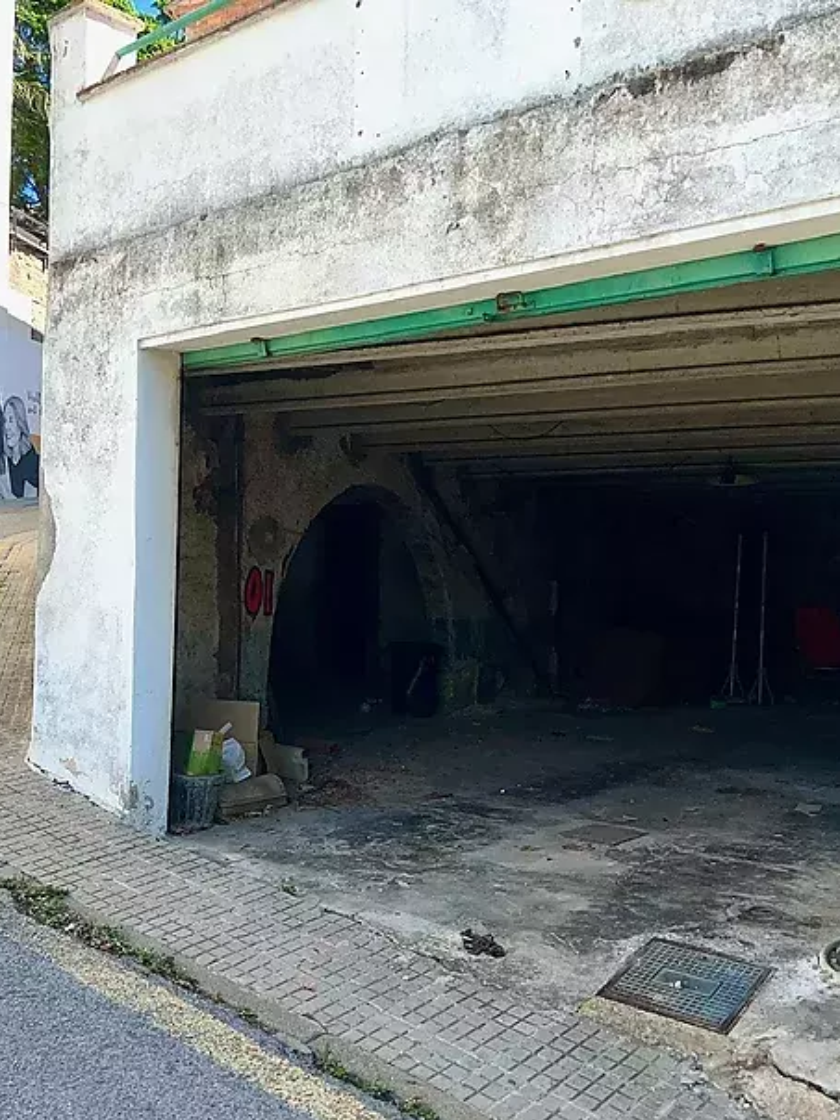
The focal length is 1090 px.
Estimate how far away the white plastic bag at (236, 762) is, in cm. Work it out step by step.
Edges: (227, 737), (240, 782)
Actual size ~ 30.3 cm
Apparent size = sqrt((240 - 227)**2 + (782 - 737)**2) = 47 px
Distance = focal length * actual size / apparent size = 1090 * 30.3 / 47 = 702.7 cm
